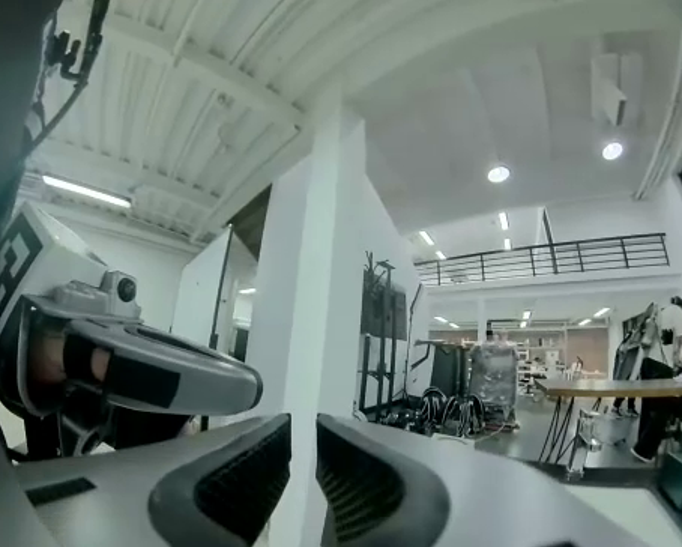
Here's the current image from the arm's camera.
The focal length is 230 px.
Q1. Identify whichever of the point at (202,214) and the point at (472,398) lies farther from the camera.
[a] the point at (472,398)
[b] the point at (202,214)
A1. [b] the point at (202,214)

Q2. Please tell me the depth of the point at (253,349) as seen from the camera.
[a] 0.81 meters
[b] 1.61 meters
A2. [b] 1.61 meters

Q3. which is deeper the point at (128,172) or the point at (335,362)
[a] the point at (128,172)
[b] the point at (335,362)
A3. [a] the point at (128,172)

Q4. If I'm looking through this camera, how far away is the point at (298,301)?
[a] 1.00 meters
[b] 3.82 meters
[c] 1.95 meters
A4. [a] 1.00 meters

